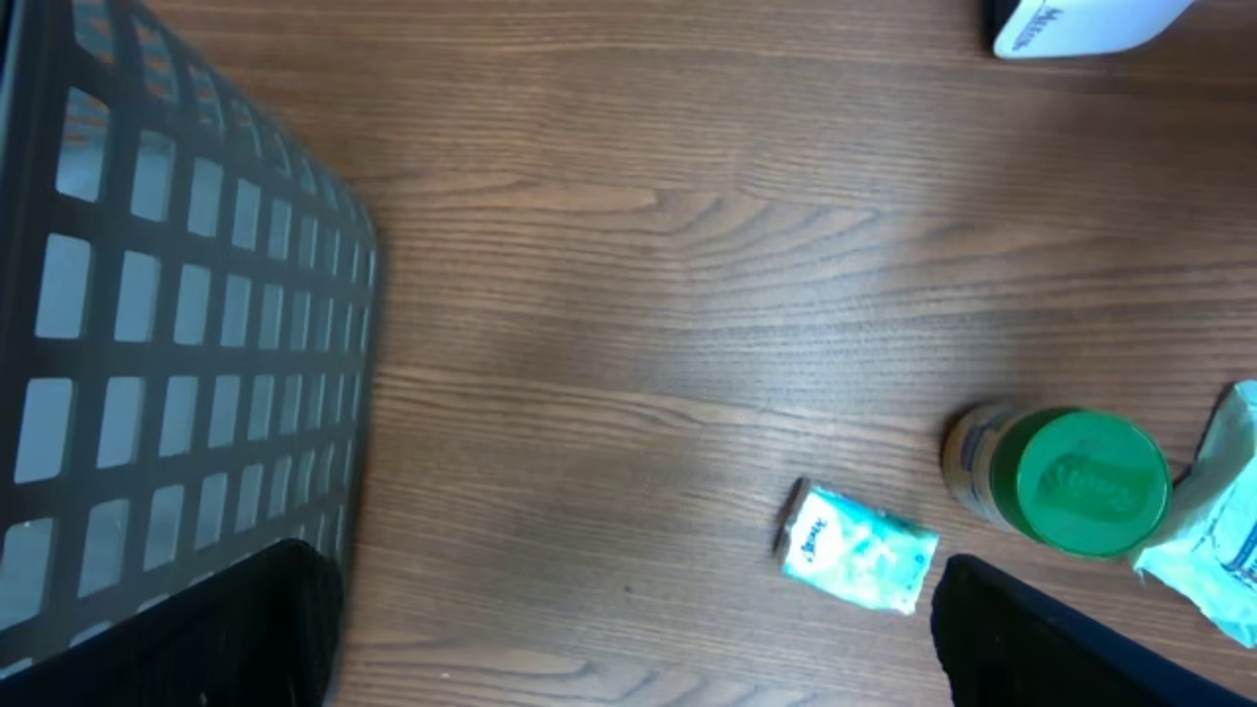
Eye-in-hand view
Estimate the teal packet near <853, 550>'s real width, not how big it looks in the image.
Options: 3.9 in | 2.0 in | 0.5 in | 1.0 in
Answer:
2.0 in
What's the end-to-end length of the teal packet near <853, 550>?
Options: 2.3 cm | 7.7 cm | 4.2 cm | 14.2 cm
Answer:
7.7 cm
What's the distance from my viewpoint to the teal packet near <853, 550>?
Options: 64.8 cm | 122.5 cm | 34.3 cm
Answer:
34.3 cm
